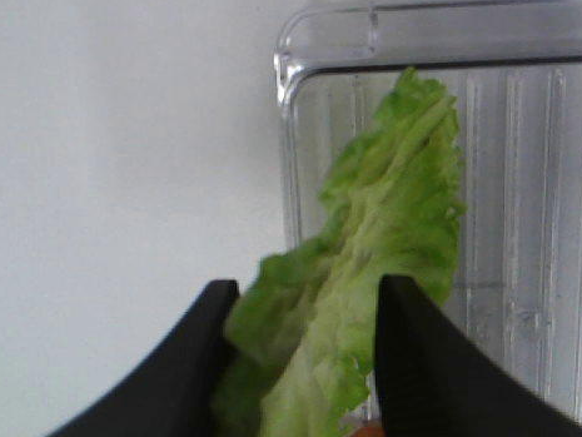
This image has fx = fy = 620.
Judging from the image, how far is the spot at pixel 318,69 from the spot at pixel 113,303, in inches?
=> 3.8in
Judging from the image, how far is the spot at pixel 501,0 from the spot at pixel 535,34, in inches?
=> 0.5in
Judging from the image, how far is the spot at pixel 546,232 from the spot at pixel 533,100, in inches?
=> 1.6in
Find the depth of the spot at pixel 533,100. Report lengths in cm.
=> 17.0cm
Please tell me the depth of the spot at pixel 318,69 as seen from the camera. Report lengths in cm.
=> 17.1cm
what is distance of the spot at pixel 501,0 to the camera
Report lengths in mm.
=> 162mm
